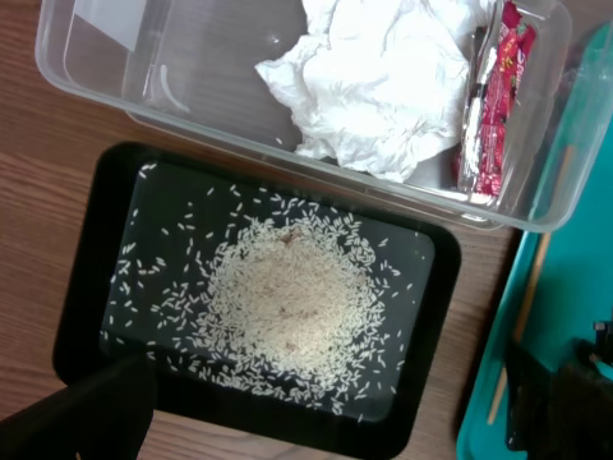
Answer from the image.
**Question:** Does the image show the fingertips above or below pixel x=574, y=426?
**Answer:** above

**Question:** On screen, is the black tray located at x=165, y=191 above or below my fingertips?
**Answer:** above

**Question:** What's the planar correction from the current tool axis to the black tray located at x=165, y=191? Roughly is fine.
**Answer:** left 15 cm, then down 4 cm

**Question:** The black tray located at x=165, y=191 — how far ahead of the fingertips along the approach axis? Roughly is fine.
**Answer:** approx. 24 cm

